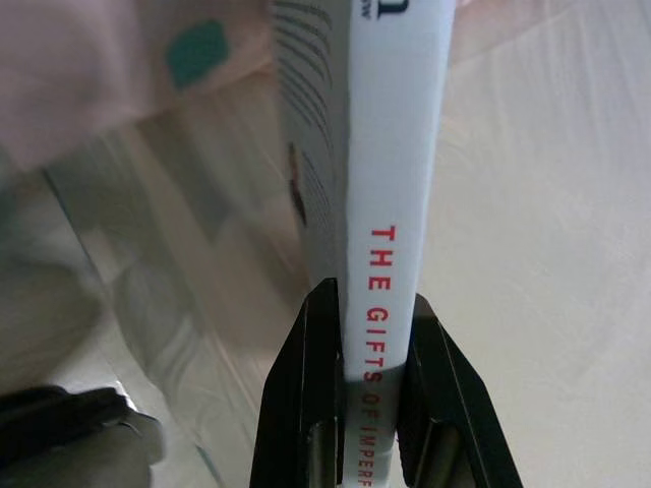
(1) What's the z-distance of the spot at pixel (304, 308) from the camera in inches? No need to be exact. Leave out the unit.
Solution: 3
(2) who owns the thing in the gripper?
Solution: Can't tell who owns it from the photo.
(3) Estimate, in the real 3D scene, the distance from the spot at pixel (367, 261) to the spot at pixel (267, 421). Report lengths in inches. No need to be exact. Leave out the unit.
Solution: 1
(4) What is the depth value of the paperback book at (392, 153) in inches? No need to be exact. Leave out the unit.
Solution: 2
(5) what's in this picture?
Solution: A robot gripper's two black fingers are closed around a white book with red lettering on its spine, above a pale surface.
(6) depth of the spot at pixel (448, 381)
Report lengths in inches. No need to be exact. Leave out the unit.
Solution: 3
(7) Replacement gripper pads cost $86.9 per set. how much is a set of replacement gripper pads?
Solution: $86.9 per set
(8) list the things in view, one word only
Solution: Book
